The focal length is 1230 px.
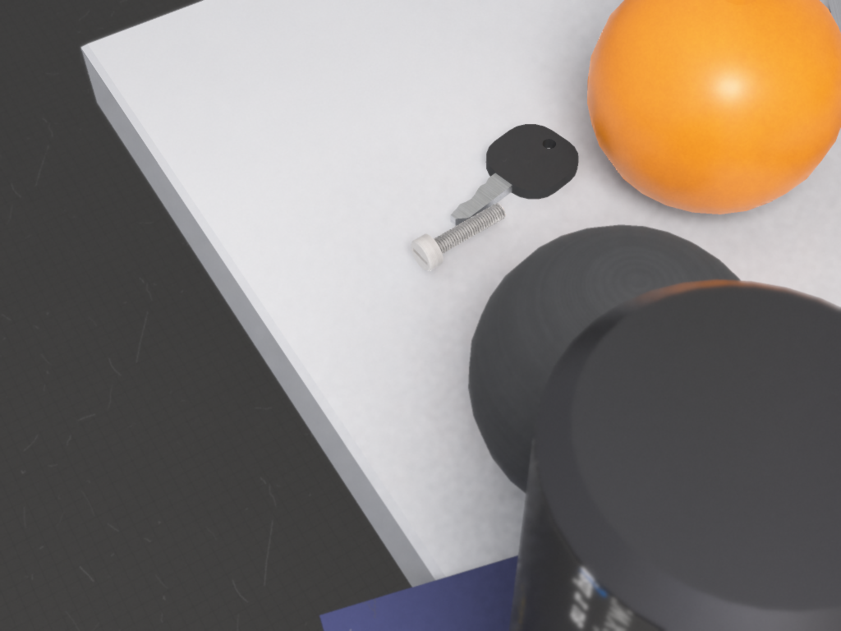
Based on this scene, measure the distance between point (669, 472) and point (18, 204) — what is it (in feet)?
3.758

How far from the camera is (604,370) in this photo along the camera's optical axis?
152 millimetres

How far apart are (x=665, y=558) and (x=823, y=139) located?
8.10 inches

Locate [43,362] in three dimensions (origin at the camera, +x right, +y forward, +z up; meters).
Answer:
(-0.334, 1.087, -0.042)

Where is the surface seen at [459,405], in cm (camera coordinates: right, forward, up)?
(1.0, 31.0, -2.3)

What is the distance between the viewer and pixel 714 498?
0.462ft

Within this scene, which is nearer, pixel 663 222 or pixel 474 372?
pixel 474 372

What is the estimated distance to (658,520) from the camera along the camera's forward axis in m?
0.139

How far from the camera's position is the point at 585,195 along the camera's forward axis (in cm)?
35.3

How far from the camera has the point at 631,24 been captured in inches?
12.41

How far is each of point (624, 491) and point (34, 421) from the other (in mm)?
978

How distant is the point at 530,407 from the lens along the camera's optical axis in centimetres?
24.8

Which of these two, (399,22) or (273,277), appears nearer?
(273,277)

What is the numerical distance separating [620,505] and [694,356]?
0.077 ft

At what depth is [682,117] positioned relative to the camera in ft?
1.001

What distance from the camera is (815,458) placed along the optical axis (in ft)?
0.472

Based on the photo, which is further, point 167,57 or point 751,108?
point 167,57
